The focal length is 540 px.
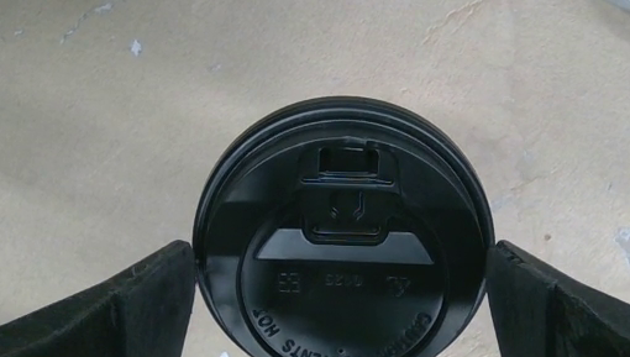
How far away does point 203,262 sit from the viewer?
0.152 metres

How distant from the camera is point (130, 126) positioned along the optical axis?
10.34 inches

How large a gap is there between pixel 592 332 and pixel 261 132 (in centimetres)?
9.5

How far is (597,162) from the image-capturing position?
0.256m

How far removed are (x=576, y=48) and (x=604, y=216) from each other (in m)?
0.086

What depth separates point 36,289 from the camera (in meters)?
0.287

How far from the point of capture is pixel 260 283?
14.8cm

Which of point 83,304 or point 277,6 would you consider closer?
point 83,304

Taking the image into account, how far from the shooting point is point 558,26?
24.1cm

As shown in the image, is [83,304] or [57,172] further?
[57,172]

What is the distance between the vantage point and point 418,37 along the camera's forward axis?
0.246 metres

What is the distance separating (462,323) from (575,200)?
0.148 m

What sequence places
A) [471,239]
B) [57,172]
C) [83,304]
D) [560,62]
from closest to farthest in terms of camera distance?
1. [83,304]
2. [471,239]
3. [560,62]
4. [57,172]

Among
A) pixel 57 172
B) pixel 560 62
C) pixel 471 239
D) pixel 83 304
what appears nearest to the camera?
pixel 83 304

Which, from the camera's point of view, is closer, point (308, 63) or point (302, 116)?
point (302, 116)

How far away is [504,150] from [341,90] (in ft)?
0.276

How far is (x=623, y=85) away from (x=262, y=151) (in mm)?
193

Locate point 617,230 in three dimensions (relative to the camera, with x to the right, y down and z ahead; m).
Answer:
(0.155, 0.027, 0.264)

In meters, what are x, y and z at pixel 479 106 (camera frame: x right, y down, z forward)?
(0.079, -0.034, 0.252)

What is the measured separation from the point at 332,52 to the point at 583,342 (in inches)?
7.40

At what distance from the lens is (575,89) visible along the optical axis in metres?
0.248

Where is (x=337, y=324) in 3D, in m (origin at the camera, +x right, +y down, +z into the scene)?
(0.007, 0.041, 0.149)

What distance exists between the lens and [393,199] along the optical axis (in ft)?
0.461
